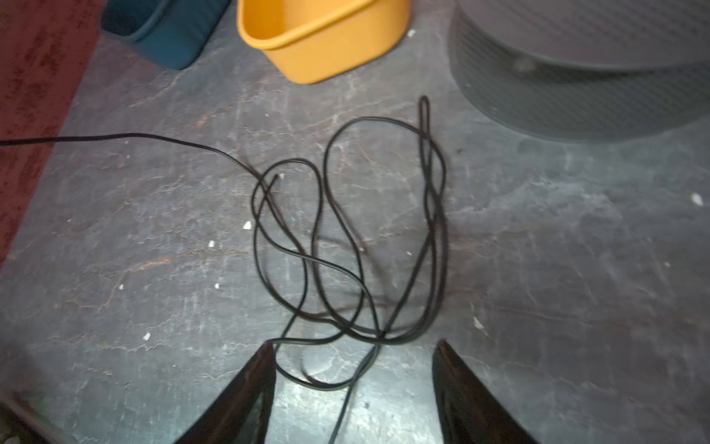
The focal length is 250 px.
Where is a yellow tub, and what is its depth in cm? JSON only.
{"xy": [316, 37], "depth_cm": 21.0}
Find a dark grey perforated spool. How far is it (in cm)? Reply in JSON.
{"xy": [553, 102], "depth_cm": 18.1}
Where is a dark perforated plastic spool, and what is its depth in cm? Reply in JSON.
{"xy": [600, 34], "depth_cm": 12.2}
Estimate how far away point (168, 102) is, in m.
0.367
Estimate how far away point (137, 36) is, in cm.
30.7
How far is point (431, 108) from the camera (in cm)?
21.6
